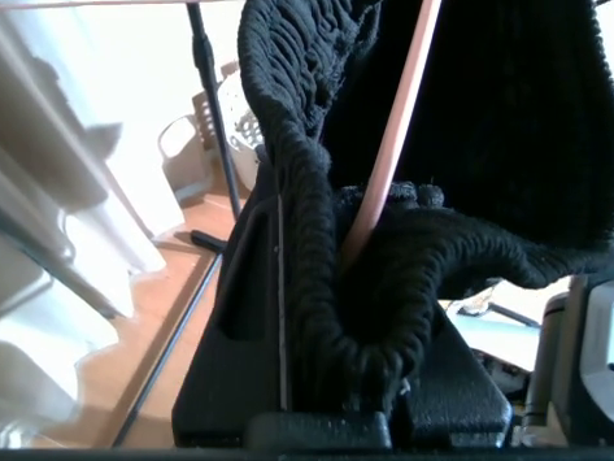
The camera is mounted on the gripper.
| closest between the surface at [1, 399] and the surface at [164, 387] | The surface at [1, 399] |
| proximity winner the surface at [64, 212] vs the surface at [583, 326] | The surface at [583, 326] |
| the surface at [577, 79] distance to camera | 15.2 cm |
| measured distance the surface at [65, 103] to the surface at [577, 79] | 87.9 cm |
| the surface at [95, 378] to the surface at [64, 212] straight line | 52.8 cm |
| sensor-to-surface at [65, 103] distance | 79.7 cm |
